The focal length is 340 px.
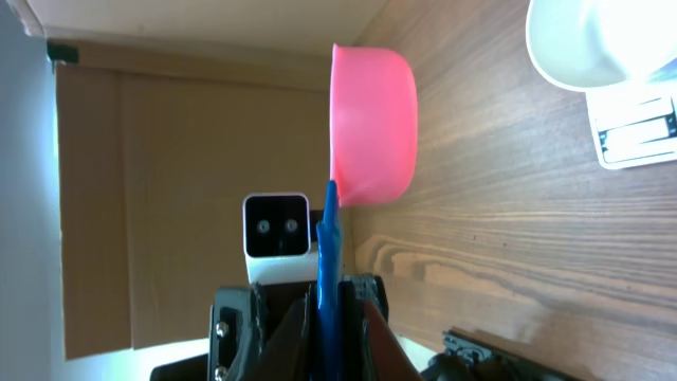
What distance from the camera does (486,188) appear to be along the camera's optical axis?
56.6 centimetres

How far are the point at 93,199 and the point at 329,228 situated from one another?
92.5cm

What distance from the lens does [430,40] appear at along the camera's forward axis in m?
0.687

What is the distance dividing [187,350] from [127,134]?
657 millimetres

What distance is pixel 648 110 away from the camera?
343 millimetres

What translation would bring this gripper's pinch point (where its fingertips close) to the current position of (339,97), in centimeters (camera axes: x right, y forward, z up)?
(0.2, 3.1, 6.8)

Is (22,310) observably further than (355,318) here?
Yes

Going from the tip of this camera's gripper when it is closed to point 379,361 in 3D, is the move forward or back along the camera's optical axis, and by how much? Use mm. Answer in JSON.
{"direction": "back", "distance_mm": 33}

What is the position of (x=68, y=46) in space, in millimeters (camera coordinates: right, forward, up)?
(-645, 820, 348)

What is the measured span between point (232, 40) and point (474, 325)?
880mm

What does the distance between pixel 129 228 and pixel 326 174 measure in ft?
1.772

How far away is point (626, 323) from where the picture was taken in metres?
0.386

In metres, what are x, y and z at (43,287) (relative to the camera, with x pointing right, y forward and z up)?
(-1.350, 1.574, -0.452)

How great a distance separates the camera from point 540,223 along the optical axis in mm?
478

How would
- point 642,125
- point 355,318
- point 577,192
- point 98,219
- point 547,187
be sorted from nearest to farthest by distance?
point 355,318 < point 642,125 < point 577,192 < point 547,187 < point 98,219

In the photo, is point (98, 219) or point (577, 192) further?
point (98, 219)

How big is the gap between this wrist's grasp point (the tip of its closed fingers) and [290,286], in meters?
0.116

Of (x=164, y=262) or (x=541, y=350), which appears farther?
(x=164, y=262)

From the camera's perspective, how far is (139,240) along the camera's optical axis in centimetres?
84.9

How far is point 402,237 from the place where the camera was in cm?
79.9

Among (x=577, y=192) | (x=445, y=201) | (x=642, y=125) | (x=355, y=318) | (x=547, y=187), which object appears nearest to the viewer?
(x=355, y=318)

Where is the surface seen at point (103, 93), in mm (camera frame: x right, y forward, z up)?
(-578, 847, 240)

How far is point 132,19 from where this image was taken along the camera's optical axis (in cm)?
78.4

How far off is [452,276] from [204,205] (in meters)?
0.639

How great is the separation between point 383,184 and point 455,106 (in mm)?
554

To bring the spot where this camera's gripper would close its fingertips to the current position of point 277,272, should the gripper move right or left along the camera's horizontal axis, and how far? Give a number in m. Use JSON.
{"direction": "left", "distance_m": 0.036}

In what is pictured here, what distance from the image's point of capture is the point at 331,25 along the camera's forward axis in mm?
901
